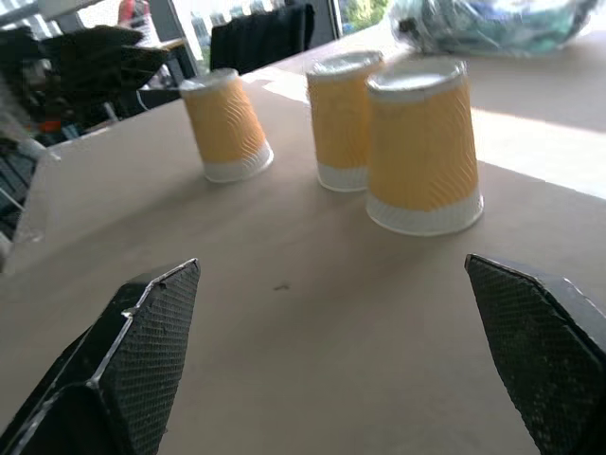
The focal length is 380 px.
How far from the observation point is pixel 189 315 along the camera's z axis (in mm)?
94

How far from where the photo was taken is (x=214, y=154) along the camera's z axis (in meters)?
0.35

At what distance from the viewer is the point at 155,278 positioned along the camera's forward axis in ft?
0.26

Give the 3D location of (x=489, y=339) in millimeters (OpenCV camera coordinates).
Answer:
(47, 28, 92)

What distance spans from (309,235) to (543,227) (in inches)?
5.29

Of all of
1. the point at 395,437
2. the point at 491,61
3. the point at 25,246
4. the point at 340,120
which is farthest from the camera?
the point at 491,61

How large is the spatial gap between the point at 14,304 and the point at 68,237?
8.5 centimetres

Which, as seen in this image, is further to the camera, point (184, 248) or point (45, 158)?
point (45, 158)

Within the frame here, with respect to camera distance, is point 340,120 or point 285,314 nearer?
point 285,314

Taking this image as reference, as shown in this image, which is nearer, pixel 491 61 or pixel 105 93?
pixel 105 93

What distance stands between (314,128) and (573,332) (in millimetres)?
244

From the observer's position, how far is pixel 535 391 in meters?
0.07

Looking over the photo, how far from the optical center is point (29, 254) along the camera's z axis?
337mm

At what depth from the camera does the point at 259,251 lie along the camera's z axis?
0.25 metres

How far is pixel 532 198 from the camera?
225mm

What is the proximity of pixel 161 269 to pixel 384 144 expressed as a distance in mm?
163

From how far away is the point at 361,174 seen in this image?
0.916ft

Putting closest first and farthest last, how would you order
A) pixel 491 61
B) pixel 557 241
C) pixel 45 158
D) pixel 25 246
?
1. pixel 557 241
2. pixel 25 246
3. pixel 491 61
4. pixel 45 158

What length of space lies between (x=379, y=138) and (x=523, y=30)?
34.2 cm

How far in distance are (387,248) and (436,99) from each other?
85 mm

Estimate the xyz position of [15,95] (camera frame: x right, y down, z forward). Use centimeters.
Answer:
(-19.9, -9.2, 26.0)

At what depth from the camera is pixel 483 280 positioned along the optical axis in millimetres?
93

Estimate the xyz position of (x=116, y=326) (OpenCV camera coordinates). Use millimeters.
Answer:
(-31, 17, 64)
